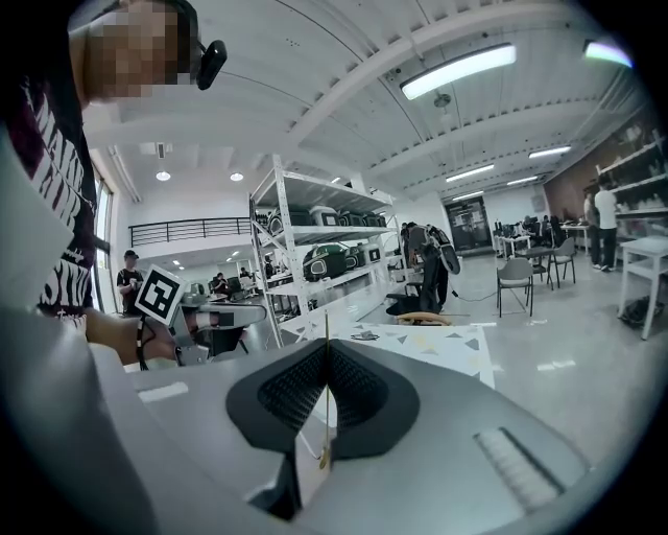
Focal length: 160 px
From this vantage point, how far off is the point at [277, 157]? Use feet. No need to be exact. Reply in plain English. I'd say 3 feet.
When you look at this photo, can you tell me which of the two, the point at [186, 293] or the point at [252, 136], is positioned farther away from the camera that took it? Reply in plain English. The point at [252, 136] is the farther one.
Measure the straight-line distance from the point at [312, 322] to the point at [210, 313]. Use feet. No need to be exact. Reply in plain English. Straight line: 4 feet.
